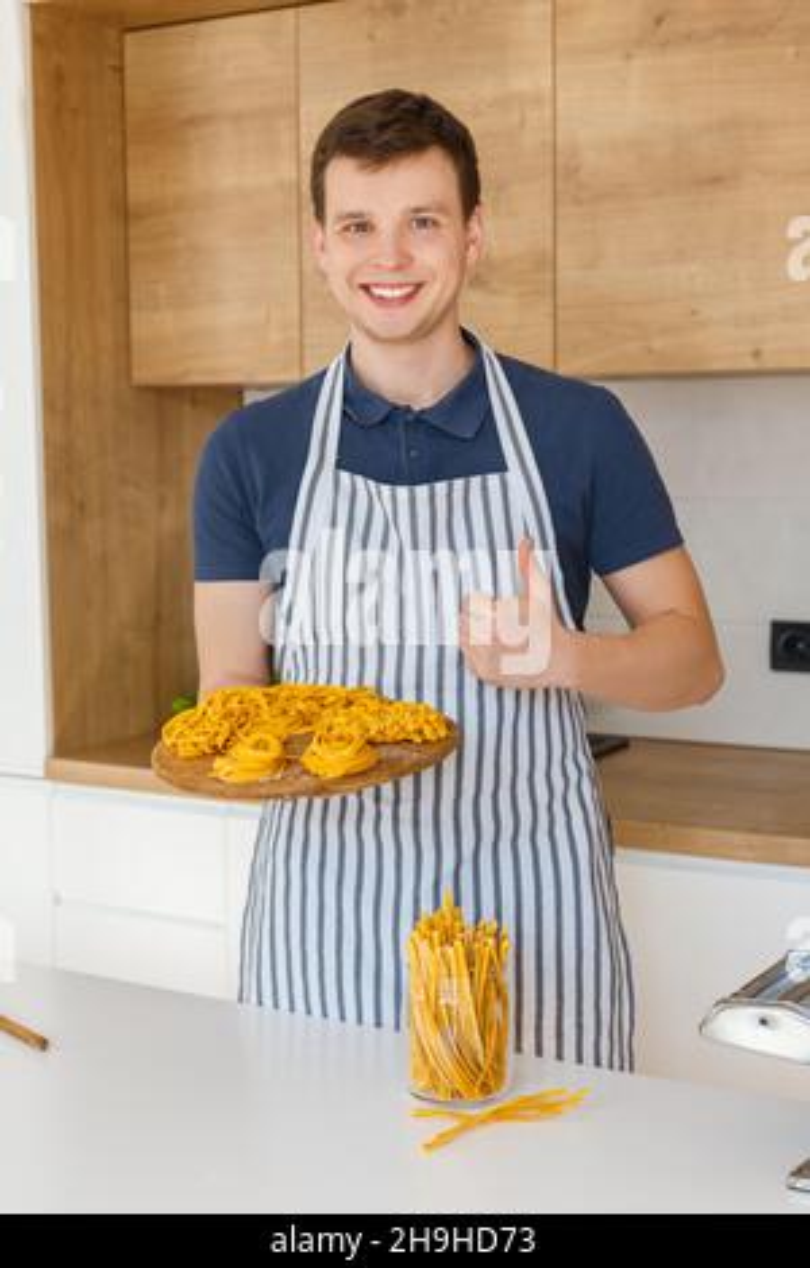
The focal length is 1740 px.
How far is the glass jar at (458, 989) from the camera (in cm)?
133.0
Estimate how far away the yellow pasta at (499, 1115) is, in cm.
132.8
